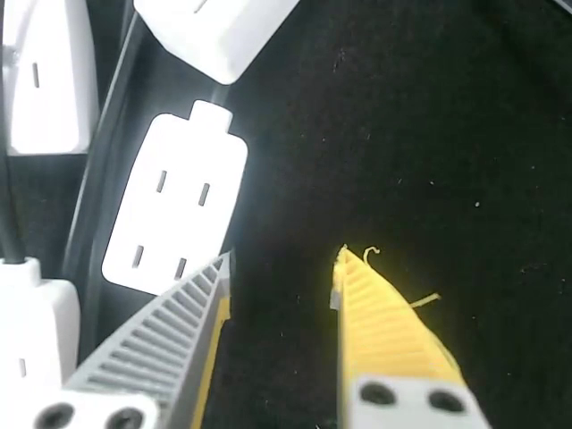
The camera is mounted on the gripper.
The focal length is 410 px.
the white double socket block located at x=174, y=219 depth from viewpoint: 10.9 cm.
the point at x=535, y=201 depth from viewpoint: 13.9 cm.
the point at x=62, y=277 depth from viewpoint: 11.9 cm.
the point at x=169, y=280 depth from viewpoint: 11.1 cm.
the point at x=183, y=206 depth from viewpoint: 10.9 cm.
